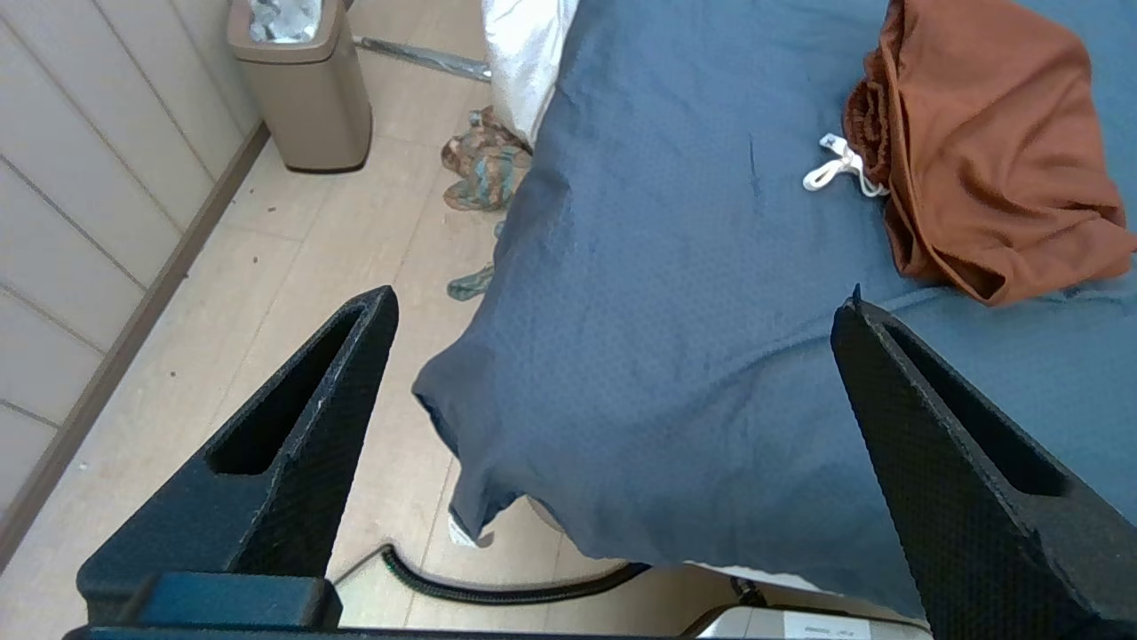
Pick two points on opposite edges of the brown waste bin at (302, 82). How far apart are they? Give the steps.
Real size ≈ 18.5 cm
Endpoints: (252, 96), (360, 68)
Size in the image = √((360 − 252)² + (96 − 68)²) = 112 px
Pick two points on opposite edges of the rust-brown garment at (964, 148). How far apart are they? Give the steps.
Real size ≈ 19.4 cm
Endpoints: (865, 175), (1096, 114)
Size in the image = √((1096 − 865)² + (175 − 114)²) = 239 px
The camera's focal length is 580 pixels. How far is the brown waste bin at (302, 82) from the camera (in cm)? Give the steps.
Distance from the camera = focal length × real size / size in the image = 580 × 18.5 / 112 = 95.8 cm
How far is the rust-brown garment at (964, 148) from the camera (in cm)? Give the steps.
Distance from the camera = focal length × real size / size in the image = 580 × 19.4 / 239 = 47.1 cm
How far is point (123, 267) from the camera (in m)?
0.747
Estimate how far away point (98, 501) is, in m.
0.768
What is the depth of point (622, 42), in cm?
52.3
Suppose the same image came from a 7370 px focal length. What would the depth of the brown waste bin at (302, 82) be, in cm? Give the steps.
Distance from the camera = focal length × real size / size in the image = 7370 × 18.5 / 112 = 1217.4 cm
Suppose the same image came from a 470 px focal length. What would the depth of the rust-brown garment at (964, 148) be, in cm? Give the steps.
Distance from the camera = focal length × real size / size in the image = 470 × 19.4 / 239 = 38.2 cm
